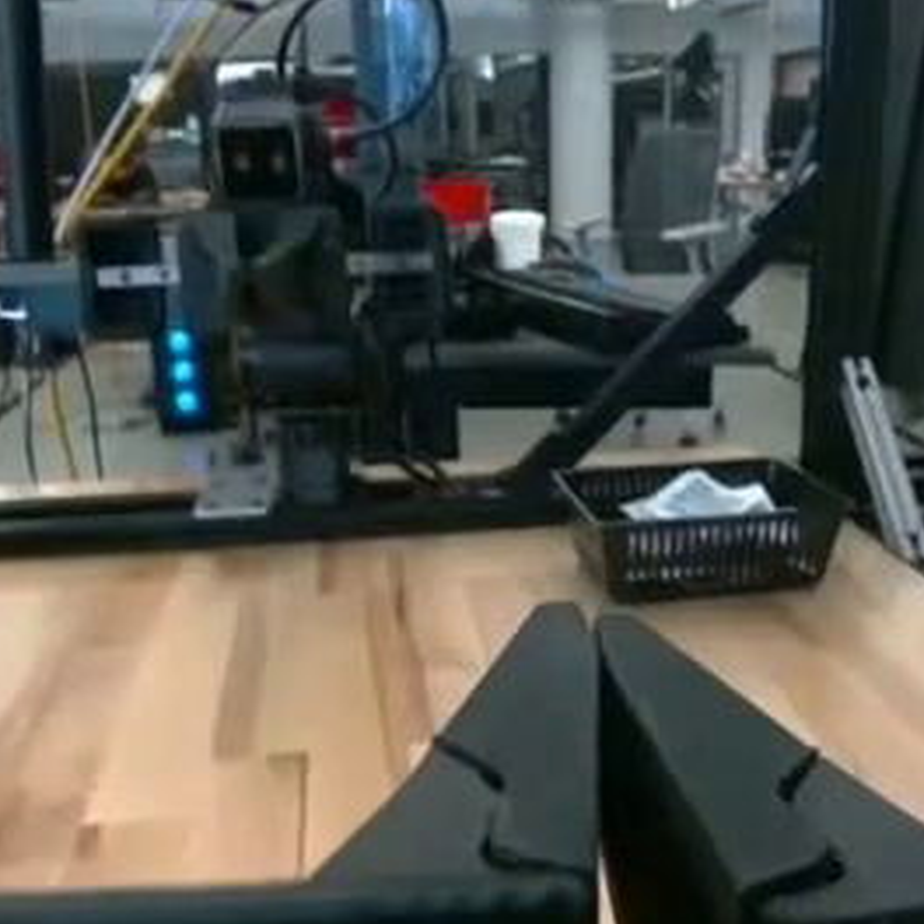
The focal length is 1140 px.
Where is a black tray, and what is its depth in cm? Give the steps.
Pixel: (687, 558)
Opposite edges: (572, 538), (844, 521)
Apparent size = √((844 - 572)² + (538 - 521)²) = 273 px
Actual size ≈ 13.4 cm
Depth = focal length × actual size / apparent size = 1140 × 13.4 / 273 = 56.0 cm
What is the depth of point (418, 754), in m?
0.415
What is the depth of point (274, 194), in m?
0.551
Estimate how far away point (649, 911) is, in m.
0.082
